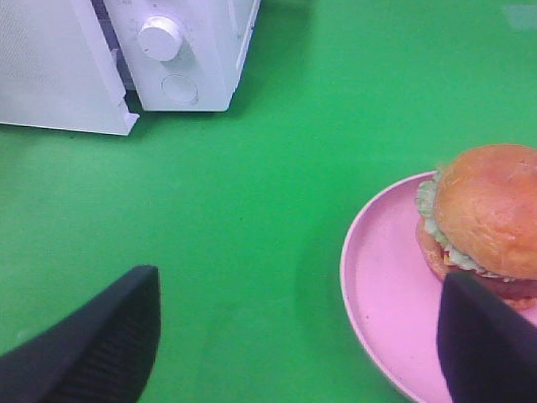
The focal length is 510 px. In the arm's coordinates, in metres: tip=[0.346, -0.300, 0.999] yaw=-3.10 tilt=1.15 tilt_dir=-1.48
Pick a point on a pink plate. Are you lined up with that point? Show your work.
Pink plate: pixel (385, 283)
Spot straight below the gripper: below the image
Error right in the image ≈ 0.042 m
Error up in the image ≈ 0.154 m
Image right, in the arm's axes = (cos(yaw), sin(yaw)) = (cos(-3.10), sin(-3.10)) = (-0.999, -0.042)
Image up, in the arm's axes = (-sin(yaw), cos(yaw)) = (0.042, -0.999)
Move = error right · image right + error up · image up = 0.042 · (-0.999, -0.042) + 0.154 · (0.042, -0.999) = (-0.035, -0.156) m
Goal = tip + move = (0.346, -0.300) + (-0.035, -0.156) = (0.311, -0.456) m
Length of the move = √((-0.035)² + (-0.156)²) = 0.160 m
Lined up (within 0.02 m)? 0.160 ≥ 0.02, so no
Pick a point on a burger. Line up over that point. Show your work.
Burger: pixel (507, 215)
Spot straight below the gripper: below the image
Error right in the image ≈ 0.116 m
Error up in the image ≈ 0.145 m
Image right, in the arm's axes = (cos(yaw), sin(yaw)) = (cos(-3.10), sin(-3.10)) = (-0.999, -0.042)
Image up, in the arm's axes = (-sin(yaw), cos(yaw)) = (0.042, -0.999)
Move = error right · image right + error up · image up = 0.116 · (-0.999, -0.042) + 0.145 · (0.042, -0.999) = (-0.110, -0.150) m
Goal = tip + move = (0.346, -0.300) + (-0.110, -0.150) = (0.236, -0.450) m
Length of the move = √((-0.110)² + (-0.150)²) = 0.186 m
Lined up to begin with (within 0.02 m)? 0.186 ≥ 0.02, so no
